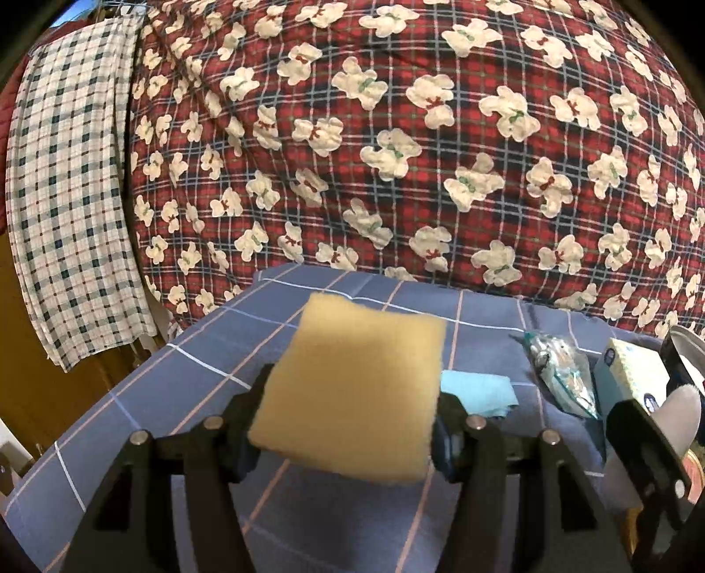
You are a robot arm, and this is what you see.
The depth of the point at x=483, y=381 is 19.8 centimeters.
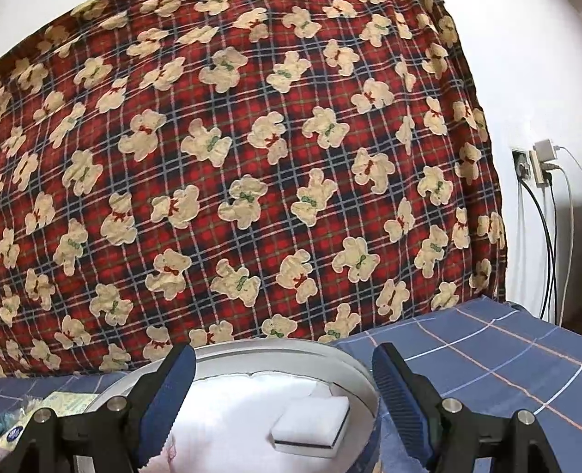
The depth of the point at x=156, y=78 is 35.3 centimeters.
